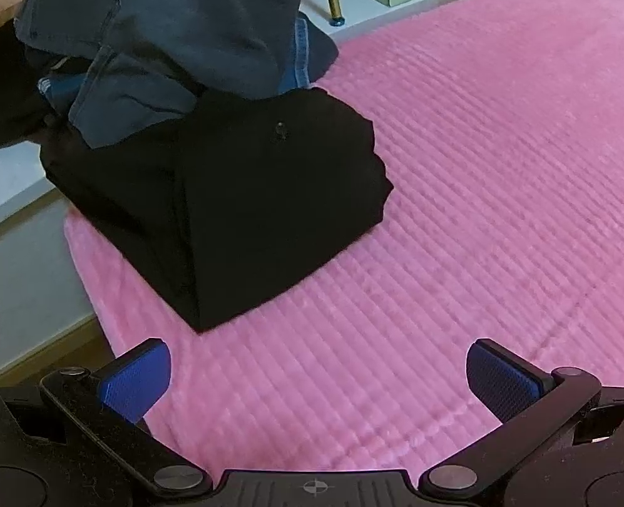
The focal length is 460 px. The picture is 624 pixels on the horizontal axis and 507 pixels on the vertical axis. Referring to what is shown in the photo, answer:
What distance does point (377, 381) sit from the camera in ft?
1.416

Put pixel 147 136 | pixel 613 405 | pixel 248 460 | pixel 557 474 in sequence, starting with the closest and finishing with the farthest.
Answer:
pixel 557 474
pixel 613 405
pixel 248 460
pixel 147 136

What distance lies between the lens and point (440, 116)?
0.601 m

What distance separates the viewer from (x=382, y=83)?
25.47 inches

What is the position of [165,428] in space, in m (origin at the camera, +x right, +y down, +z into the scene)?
(-0.144, 0.174, 0.424)

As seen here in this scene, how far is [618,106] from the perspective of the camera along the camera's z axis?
1.923 feet

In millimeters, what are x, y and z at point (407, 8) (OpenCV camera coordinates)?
(177, -444, 756)

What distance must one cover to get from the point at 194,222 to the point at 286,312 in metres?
0.131

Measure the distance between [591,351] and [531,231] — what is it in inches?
6.12

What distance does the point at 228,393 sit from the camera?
43.9 cm

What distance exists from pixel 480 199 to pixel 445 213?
0.158 feet

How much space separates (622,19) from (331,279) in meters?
0.824

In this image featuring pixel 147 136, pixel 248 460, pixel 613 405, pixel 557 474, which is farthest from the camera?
pixel 147 136

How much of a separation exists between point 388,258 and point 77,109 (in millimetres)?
463

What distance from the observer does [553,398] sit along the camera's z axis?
0.078 m

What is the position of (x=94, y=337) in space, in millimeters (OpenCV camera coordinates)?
(-539, 213, 1060)

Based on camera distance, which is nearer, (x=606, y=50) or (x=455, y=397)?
(x=455, y=397)

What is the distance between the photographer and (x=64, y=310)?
0.933m

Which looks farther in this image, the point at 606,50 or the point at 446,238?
the point at 606,50

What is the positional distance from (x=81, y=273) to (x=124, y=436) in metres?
0.522

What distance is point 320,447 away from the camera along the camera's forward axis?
0.404 m

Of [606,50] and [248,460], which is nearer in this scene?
[248,460]

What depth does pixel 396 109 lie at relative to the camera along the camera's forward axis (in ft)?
2.014
